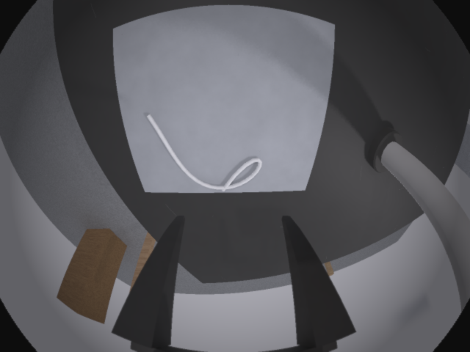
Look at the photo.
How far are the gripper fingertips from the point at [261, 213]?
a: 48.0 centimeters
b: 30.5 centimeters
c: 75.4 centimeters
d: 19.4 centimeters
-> d: 19.4 centimeters
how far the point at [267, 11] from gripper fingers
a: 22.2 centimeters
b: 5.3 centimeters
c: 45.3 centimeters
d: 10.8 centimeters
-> a: 22.2 centimeters
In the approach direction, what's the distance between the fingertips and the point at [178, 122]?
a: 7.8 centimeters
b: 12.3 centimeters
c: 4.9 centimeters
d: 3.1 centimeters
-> b: 12.3 centimeters
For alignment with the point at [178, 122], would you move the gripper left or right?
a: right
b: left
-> b: left
